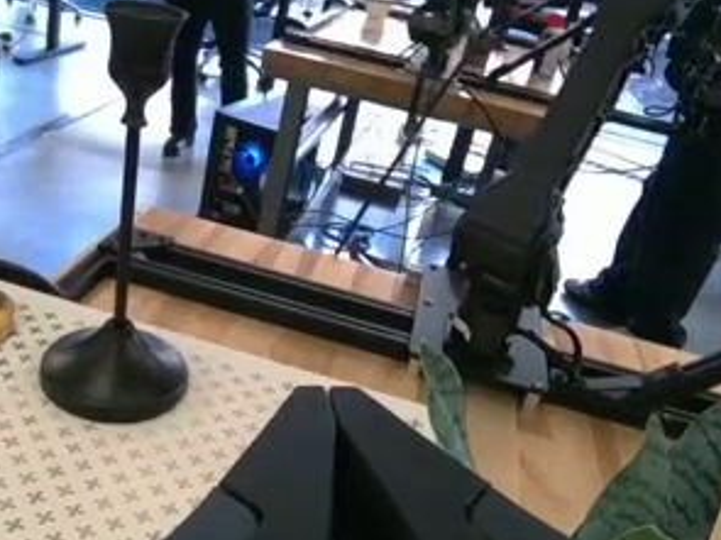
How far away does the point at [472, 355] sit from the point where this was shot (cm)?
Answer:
76.0 cm
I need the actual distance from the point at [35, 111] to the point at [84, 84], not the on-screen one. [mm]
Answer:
576 mm
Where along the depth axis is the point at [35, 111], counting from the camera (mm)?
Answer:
3553 mm
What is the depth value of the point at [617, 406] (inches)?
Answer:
29.9 in
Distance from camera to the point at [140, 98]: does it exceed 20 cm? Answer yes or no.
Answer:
yes
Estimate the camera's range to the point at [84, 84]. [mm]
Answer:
4073 mm
